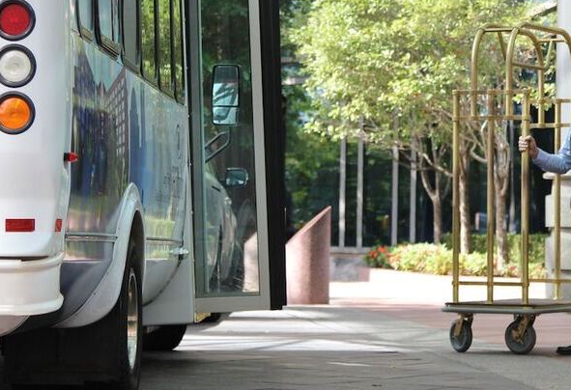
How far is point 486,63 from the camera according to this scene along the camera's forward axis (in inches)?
1137

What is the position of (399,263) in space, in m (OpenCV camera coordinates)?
(2.33, 1.39, 31.34)

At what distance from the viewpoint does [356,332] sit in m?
14.0

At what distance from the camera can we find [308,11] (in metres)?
32.6

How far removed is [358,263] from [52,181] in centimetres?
3103

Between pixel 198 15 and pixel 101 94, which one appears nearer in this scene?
pixel 101 94

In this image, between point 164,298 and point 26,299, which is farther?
point 164,298

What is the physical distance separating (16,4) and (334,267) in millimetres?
31813

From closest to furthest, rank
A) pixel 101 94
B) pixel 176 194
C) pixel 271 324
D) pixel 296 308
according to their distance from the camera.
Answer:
pixel 101 94 < pixel 176 194 < pixel 271 324 < pixel 296 308

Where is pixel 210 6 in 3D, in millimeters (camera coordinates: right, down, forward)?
(-509, -1276, 10349)

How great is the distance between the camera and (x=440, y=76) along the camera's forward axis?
28.3 m

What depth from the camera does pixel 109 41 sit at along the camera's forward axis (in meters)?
6.77

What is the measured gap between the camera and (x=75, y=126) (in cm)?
589

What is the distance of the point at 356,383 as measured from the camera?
8.96 m

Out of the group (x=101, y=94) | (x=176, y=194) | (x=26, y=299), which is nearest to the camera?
(x=26, y=299)

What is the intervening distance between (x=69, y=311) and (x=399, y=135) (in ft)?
84.8

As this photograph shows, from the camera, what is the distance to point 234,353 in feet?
37.1

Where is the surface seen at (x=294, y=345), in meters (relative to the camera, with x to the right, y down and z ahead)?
(0.07, 1.20, 12.26)

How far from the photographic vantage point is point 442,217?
3846 centimetres

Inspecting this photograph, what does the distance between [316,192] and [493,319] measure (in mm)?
23592

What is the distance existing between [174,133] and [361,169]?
30595 mm

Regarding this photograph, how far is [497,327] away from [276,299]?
4.61 m

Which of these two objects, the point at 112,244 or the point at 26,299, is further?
the point at 112,244
